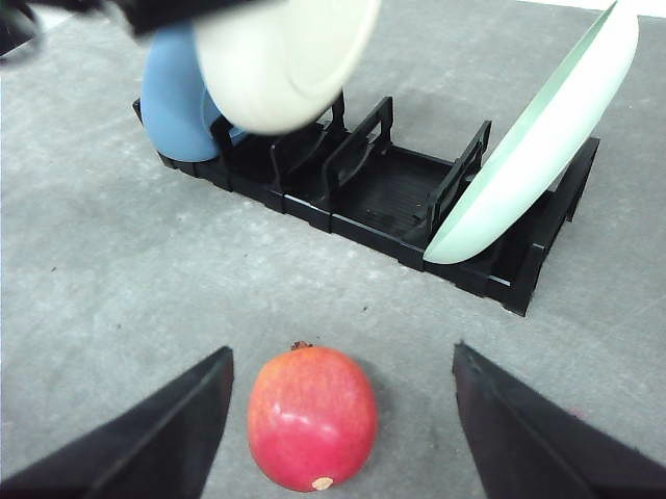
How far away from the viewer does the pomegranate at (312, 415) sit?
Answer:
I'd estimate 25.1 cm.
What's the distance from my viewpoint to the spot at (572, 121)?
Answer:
Looks like 23.1 cm.
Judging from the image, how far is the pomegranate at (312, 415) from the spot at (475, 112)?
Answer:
I get 38.3 cm.
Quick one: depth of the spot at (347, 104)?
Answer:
It's about 54.8 cm away.
